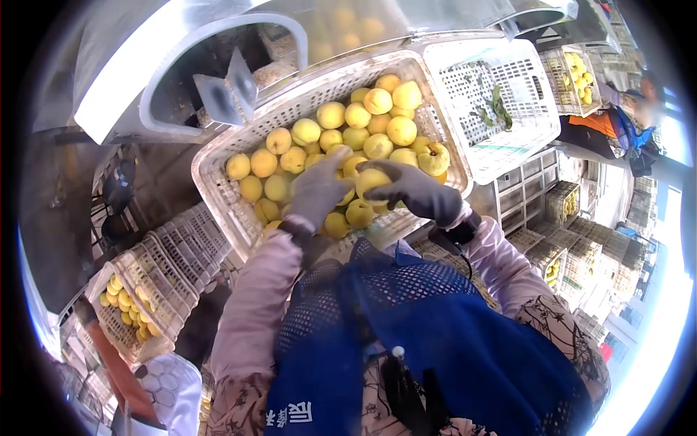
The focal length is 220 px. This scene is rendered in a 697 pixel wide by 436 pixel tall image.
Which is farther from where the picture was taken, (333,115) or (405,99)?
(333,115)

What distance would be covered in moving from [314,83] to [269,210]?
341mm

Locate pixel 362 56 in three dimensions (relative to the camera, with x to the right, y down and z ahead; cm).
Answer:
(0.8, -32.6, 34.6)

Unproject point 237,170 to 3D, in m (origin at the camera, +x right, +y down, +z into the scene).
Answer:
(-0.297, -0.131, 0.480)

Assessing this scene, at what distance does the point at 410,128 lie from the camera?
0.466 m

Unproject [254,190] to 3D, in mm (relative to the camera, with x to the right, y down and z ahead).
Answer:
(-271, -88, 531)

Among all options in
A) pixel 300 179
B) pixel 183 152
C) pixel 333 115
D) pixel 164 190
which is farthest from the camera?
pixel 183 152

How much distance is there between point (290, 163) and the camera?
529 mm

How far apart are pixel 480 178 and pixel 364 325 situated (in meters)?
0.440

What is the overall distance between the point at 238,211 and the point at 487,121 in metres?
0.903

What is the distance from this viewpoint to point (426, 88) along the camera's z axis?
0.408m

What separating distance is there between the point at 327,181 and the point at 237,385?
1.146ft

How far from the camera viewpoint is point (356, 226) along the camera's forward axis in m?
0.540

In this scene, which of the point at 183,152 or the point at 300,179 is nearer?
the point at 300,179

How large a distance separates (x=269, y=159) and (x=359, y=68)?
0.304 m

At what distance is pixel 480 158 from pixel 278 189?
61.6 centimetres

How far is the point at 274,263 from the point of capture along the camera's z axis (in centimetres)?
31.2

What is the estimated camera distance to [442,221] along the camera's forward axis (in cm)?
34.6

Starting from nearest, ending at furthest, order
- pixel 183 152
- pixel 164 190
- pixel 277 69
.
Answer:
pixel 277 69 → pixel 164 190 → pixel 183 152

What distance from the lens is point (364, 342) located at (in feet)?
0.633

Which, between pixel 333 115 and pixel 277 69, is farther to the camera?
pixel 333 115

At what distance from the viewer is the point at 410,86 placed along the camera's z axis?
0.412 meters

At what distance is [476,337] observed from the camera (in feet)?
0.541
